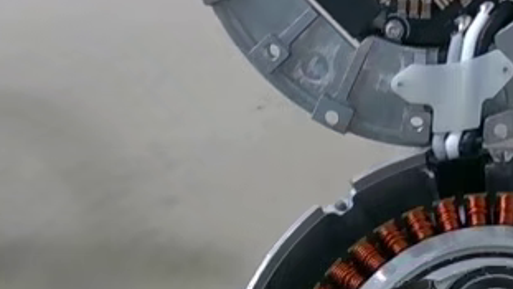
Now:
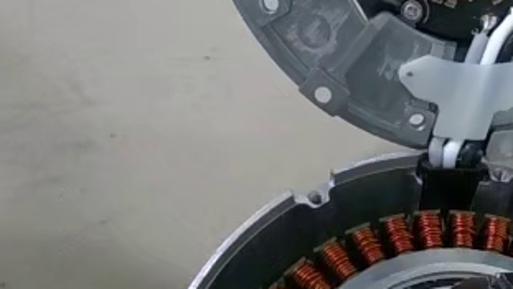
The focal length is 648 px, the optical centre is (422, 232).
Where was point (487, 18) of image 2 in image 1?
[461, 20]
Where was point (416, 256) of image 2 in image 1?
[435, 240]
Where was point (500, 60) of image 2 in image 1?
[478, 54]
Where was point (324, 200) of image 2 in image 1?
[348, 206]
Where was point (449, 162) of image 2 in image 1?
[453, 153]
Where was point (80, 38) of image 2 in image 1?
[158, 109]
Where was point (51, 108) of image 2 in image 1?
[143, 170]
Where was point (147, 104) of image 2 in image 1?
[216, 153]
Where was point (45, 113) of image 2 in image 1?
[139, 175]
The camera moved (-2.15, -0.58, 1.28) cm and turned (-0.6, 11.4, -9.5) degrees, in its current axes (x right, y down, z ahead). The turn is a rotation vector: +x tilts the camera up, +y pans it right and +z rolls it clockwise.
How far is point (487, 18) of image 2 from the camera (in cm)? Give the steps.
Match in image 1: (461, 20)
Lens distortion: small
Without the rotation = (461, 20) rotated by (0.6, -11.4, 9.5) degrees = (367, 11)
Shift in x = 367 − 487 = -120 px
Pixels from centre = 367 − 422 = -55 px
Depth = (focal length × move right − pixels from centre × move ahead) / shift = (648 × (-2.15) − (-55) × 1.28) / (-120) = (-1393.2 − (-70.4)) / (-120) = -1322.8 / (-120) = 11.0 cm
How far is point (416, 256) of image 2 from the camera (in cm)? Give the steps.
Match in image 1: (435, 240)
Lens distortion: small
Without the rotation = (435, 240) rotated by (0.6, -11.4, 9.5) degrees = (304, 225)
Shift in x = 304 − 416 = -112 px
Pixels from centre = 304 − 422 = -118 px
Depth = (focal length × move right − pixels from centre × move ahead) / shift = (648 × (-2.15) − (-118) × 1.28) / (-112) = (-1393.2 − (-151.04)) / (-112) = -1242.16 / (-112) = 11.1 cm
